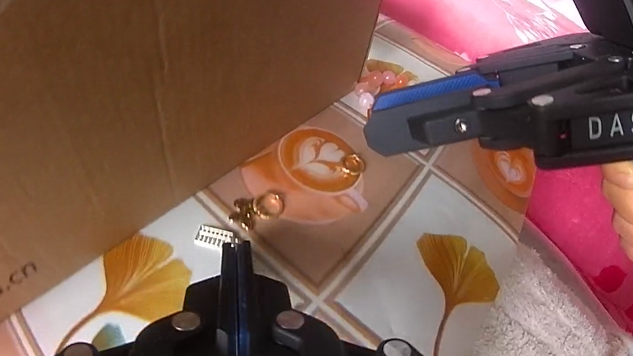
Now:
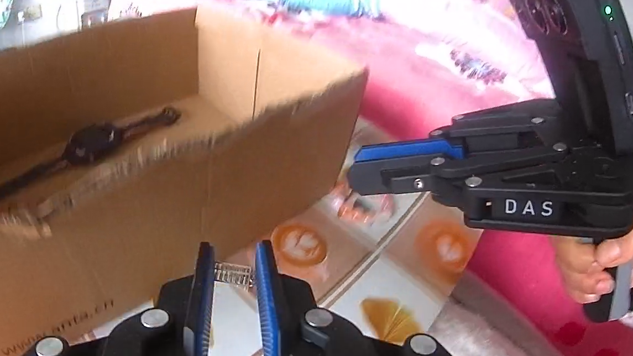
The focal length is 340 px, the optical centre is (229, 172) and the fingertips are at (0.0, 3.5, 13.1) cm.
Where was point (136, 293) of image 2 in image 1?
[71, 252]
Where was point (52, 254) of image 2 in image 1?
out of view
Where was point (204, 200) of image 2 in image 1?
[157, 72]
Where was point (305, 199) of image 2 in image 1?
[321, 100]
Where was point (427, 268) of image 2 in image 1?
[490, 191]
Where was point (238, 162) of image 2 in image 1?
[212, 6]
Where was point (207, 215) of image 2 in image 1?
[166, 107]
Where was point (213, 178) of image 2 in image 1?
[167, 26]
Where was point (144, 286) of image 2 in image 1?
[82, 242]
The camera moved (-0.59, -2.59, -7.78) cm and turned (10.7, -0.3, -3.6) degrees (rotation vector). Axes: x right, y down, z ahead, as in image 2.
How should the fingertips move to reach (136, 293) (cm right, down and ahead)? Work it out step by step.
In image 1: (71, 252)
Lens distortion: significant, but it mostly cancels in the depth
With the camera's turn undone = (71, 252) rotated by (-10.7, 0.3, 3.6) degrees = (56, 312)
Shift in x = 56 − 136 = -80 px
Pixels from centre = 56 − 229 = -173 px
Depth = (focal length × move right − pixels from centre × move ahead) / shift = (340 × (-0.59) − (-173) × (-7.78)) / (-80) = (-200.6 − 1345.94) / (-80) = -1546.54 / (-80) = 19.3 cm
Right of the camera ≈ -5.7 cm
Down from the camera ≈ 7.4 cm
Offset = (right, down, depth) − fingertips = (-5.7, 7.4, 19.3) − (0.0, 3.5, 13.1) = (-5.7, 3.9, 6.2) cm
If I closed now, would that point be between the fingertips? no
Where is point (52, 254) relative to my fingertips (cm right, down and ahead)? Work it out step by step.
In image 1: out of view, so can't triangulate
Depth by eye ≈ 12.7 cm
Right of the camera ≈ -7.5 cm
Down from the camera ≈ 3.5 cm
Offset = (right, down, depth) − fingertips = (-7.5, 3.5, 12.7) − (0.0, 3.5, 13.1) = (-7.5, 0.0, -0.4) cm
If I closed now, would that point be between the fingertips? no
